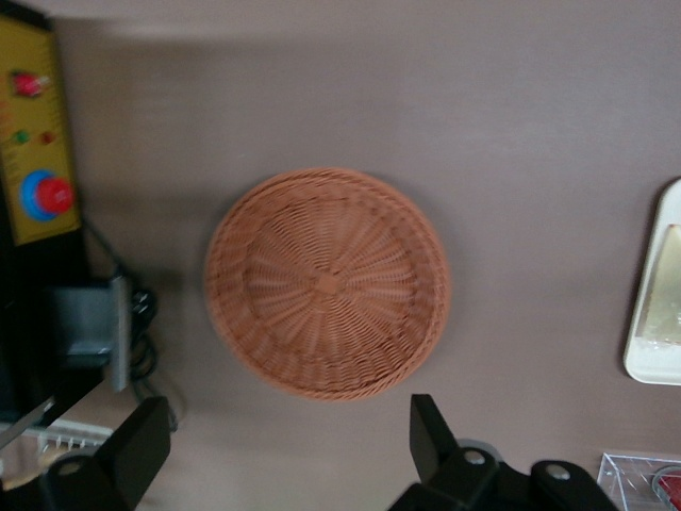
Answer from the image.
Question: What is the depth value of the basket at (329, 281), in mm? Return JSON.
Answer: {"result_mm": 531}

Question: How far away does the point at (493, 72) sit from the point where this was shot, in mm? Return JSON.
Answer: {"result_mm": 463}

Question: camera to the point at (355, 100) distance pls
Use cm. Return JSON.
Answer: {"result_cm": 48.5}

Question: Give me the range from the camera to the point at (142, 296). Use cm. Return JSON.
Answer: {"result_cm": 55.3}

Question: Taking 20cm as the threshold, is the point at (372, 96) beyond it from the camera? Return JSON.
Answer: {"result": true}

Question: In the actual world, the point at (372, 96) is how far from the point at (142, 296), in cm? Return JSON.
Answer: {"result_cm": 39.5}

